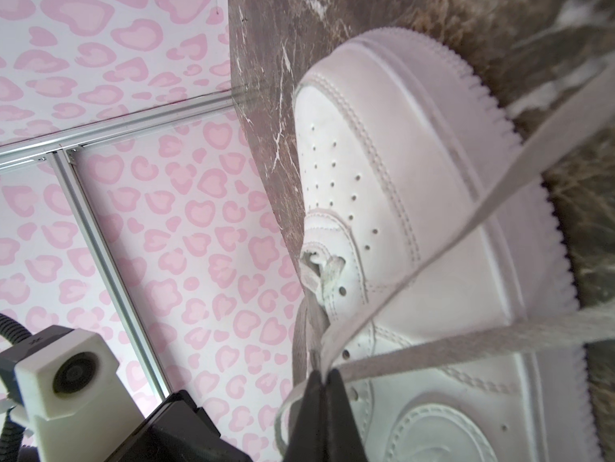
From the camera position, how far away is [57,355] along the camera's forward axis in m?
0.15

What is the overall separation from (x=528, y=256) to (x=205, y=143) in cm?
75.0

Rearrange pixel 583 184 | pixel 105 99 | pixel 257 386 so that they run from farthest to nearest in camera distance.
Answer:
pixel 257 386, pixel 105 99, pixel 583 184

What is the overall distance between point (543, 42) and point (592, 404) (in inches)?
4.86

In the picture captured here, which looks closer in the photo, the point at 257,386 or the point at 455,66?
the point at 455,66

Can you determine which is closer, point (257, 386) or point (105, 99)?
point (105, 99)

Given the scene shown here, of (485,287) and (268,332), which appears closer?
(485,287)

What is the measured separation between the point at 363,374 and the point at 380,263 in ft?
0.13

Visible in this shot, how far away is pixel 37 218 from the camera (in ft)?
2.09

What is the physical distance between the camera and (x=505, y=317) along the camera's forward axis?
0.08 m

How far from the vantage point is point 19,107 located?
0.52 metres

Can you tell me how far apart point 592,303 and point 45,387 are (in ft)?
0.78

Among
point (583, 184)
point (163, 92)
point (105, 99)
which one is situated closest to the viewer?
point (583, 184)

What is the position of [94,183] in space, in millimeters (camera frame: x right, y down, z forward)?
(-490, -102, 663)

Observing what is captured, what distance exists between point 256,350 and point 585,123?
2.593 feet

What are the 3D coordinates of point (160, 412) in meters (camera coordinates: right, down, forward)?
(-0.099, 0.115, 0.191)

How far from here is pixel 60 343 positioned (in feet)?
0.52

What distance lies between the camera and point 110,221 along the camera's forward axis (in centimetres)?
67.1

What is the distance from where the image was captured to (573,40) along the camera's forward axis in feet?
0.22

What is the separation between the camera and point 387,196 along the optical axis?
9.4 centimetres

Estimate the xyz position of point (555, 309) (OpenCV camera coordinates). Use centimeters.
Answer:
(8.2, 2.4, 8.4)

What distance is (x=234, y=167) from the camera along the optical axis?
0.74m
